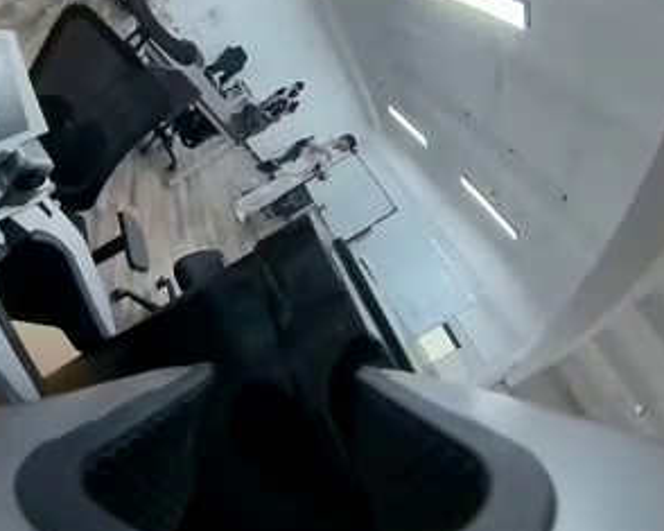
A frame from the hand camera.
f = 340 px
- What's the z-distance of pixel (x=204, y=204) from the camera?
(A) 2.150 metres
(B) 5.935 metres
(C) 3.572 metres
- C
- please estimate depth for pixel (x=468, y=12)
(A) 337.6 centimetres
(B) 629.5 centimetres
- A
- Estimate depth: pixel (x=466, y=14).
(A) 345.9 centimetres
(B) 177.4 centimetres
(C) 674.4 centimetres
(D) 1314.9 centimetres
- A
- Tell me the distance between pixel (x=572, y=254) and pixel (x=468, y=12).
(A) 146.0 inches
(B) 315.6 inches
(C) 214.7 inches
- A
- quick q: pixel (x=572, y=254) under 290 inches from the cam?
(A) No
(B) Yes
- B
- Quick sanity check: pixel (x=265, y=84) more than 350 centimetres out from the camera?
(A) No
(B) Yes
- B
